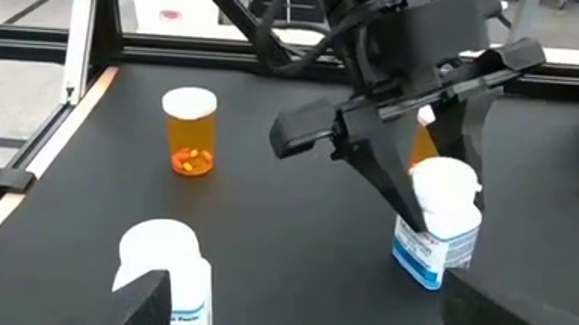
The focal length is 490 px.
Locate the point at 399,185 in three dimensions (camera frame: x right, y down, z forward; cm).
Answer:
(6.8, 1.5, 31.0)

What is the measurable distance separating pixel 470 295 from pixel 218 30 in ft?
2.201

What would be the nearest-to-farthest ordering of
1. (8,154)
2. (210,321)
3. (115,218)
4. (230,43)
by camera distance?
(210,321), (115,218), (230,43), (8,154)

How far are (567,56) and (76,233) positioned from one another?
0.676 meters

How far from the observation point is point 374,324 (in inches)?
12.42

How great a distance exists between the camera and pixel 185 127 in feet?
1.341

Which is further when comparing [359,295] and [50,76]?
[50,76]

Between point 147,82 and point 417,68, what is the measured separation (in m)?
0.384

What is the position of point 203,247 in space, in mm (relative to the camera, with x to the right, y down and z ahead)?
(-65, 64, 362)

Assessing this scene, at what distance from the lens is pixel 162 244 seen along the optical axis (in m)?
0.243

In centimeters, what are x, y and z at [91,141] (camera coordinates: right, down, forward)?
(-19.3, -2.0, 46.9)

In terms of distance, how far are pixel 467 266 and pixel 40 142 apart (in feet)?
1.308

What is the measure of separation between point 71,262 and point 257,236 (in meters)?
0.138

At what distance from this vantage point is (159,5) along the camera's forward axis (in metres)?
2.255

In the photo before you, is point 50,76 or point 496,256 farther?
point 50,76

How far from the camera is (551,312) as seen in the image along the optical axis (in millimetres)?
82

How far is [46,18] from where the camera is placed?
112.90 inches

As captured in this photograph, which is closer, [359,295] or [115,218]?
[359,295]

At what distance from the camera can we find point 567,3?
12.414ft

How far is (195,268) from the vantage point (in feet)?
0.817

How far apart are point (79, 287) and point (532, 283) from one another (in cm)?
32.2

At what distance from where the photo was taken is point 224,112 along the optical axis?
1.761 feet

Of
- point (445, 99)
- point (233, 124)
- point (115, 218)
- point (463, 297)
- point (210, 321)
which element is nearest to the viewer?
point (463, 297)
